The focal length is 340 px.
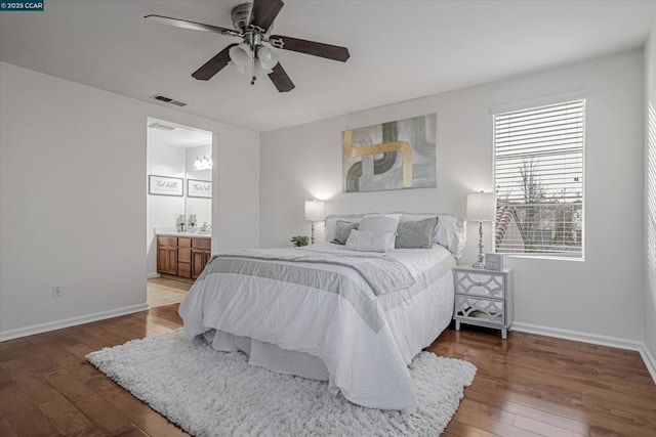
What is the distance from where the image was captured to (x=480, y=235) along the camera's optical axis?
3.48m

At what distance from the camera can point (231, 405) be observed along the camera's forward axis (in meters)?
1.88

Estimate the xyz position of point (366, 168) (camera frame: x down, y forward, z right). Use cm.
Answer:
(-65, 438, 50)

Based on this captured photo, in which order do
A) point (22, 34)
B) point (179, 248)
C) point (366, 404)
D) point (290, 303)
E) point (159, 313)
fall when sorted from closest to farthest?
1. point (366, 404)
2. point (290, 303)
3. point (22, 34)
4. point (159, 313)
5. point (179, 248)

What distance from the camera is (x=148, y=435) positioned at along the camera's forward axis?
5.49ft

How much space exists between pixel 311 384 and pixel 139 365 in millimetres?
1262

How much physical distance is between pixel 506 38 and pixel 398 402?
9.04 ft

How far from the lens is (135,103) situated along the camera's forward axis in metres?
4.02

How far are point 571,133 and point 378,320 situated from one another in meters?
2.73

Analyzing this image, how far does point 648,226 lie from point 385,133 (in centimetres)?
263

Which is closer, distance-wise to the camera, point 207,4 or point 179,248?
point 207,4

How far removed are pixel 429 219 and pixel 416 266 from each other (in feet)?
3.38

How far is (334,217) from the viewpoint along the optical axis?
179 inches

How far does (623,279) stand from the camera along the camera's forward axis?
2.88m

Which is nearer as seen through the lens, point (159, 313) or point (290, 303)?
point (290, 303)

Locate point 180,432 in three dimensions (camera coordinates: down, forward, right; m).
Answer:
(1.08, 1.70, -0.74)

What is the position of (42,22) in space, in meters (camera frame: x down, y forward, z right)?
(-1.44, 2.46, -2.08)

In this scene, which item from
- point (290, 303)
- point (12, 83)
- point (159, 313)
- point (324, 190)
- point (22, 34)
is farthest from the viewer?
point (324, 190)

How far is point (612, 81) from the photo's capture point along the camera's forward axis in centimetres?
295

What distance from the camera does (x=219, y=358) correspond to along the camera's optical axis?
8.23 feet

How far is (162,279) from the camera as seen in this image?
238 inches

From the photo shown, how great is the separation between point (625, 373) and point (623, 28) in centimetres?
253

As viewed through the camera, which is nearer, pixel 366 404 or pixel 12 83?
pixel 366 404
